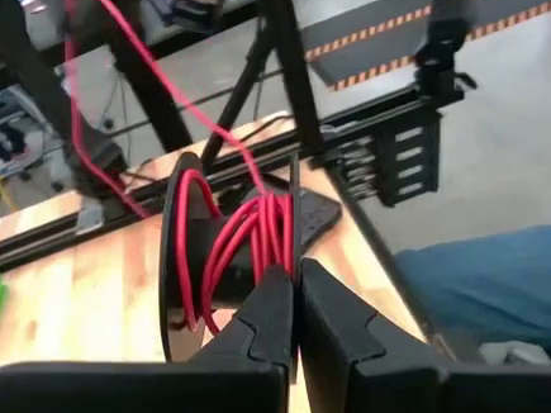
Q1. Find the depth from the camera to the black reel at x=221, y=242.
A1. 0.122 m

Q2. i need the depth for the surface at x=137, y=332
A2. 0.557 m

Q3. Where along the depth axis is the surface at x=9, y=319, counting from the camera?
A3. 0.631 m

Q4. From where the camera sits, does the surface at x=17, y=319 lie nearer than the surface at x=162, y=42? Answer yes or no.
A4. yes

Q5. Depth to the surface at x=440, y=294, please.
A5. 0.588 m

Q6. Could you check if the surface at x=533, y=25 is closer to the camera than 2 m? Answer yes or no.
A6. no

